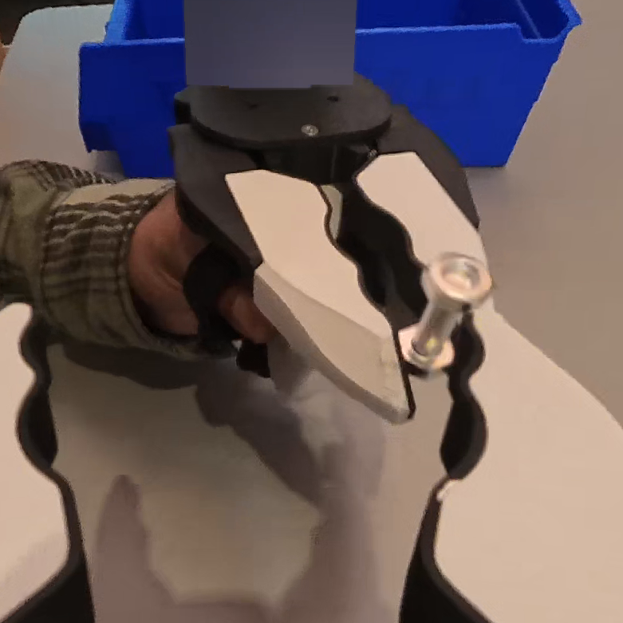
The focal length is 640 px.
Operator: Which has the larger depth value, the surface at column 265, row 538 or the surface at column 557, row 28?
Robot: The surface at column 557, row 28.
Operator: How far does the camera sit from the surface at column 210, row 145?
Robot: 8.3 inches.
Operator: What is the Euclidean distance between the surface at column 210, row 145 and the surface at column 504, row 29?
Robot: 9.4 inches.
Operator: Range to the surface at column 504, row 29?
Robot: 14.9 inches.
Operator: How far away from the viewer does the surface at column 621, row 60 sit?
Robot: 22.3 inches.
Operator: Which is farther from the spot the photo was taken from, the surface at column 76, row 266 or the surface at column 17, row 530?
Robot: The surface at column 76, row 266.
